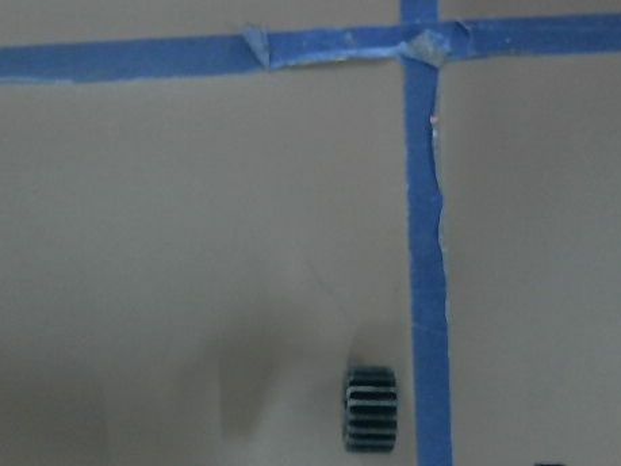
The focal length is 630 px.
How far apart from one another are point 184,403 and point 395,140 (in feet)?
0.307

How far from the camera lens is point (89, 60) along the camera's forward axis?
6.59 inches

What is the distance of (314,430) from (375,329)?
0.034m

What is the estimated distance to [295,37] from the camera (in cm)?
17.0

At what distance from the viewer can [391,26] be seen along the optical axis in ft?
0.561

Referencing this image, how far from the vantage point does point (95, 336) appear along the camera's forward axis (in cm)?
17.2

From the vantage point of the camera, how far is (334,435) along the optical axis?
0.580 ft

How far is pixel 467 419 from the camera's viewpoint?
0.179m

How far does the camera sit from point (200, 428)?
0.175m

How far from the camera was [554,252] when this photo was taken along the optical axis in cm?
17.7

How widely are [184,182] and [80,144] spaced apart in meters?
0.029

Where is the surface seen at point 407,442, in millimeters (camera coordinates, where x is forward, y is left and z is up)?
(178, -28, -60)

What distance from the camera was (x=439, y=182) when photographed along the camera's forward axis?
0.572ft

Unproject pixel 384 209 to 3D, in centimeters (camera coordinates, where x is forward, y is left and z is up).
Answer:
(17.4, -2.1, 0.7)

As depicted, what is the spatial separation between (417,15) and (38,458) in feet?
0.524

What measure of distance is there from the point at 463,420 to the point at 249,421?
0.061 m

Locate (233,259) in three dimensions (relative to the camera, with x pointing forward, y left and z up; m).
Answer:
(0.173, 0.021, -0.007)
